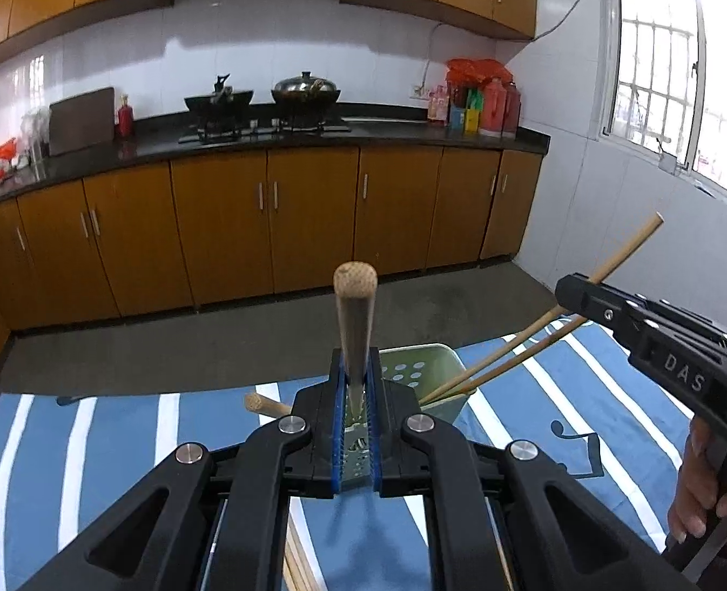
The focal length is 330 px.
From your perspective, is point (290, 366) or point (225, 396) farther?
point (290, 366)

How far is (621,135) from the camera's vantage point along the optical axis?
124.6 centimetres

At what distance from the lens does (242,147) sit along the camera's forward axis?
1085 mm

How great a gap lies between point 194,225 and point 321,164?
56.5 centimetres

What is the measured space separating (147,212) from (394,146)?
1.05 metres

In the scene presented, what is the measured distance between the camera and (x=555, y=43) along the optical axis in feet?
4.15

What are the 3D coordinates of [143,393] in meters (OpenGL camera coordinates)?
(-0.825, -0.384, -1.022)

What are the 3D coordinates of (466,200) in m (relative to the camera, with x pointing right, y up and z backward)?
(0.539, 0.484, -1.622)

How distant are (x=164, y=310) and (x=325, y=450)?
1635 millimetres

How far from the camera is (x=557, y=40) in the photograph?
1245mm

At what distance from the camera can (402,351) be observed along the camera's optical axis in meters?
0.28

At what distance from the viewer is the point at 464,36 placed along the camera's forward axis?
5.205 feet

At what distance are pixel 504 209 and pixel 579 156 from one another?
0.56 meters

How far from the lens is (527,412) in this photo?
1.318 ft

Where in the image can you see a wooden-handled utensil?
[354, 313]

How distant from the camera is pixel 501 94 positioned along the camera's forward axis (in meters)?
1.51

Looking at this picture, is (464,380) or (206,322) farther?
(206,322)

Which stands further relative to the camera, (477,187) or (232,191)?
(477,187)

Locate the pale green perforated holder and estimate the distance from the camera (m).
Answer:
(419, 376), 0.304 m
